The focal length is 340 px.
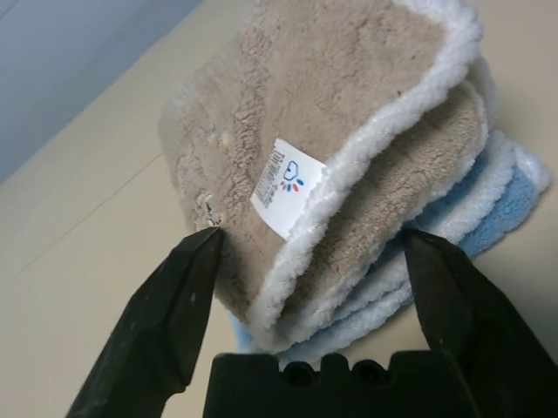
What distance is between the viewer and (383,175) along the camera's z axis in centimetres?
10.1

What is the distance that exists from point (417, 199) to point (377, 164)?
0.051ft

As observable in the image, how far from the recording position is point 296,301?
10.9cm

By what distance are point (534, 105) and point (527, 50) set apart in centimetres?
4.5

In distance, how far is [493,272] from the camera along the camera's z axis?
13.9 centimetres

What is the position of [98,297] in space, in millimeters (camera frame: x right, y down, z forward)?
(-159, 77, 307)

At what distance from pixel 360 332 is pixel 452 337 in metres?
0.061

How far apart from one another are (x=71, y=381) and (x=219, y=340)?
0.483 feet

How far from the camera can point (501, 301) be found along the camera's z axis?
78 mm

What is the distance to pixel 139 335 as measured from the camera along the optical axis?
0.231ft

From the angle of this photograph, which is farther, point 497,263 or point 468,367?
point 497,263

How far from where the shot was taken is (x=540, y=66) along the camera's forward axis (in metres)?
0.174

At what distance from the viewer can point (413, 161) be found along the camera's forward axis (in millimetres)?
100

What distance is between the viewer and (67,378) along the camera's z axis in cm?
26.8

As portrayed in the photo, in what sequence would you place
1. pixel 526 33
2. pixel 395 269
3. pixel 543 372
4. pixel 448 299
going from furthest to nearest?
pixel 526 33 > pixel 395 269 > pixel 448 299 > pixel 543 372

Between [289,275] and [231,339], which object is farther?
[231,339]

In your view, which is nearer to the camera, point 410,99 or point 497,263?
point 410,99

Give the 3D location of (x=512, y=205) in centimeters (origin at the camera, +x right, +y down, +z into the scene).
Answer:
(9.5, -0.3, 13.4)

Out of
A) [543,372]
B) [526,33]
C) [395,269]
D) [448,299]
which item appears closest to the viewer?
[543,372]

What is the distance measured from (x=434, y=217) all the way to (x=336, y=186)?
59 millimetres

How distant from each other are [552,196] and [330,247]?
4.25 inches

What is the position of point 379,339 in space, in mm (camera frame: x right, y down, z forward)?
(46, 56, 149)

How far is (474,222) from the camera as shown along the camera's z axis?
130mm
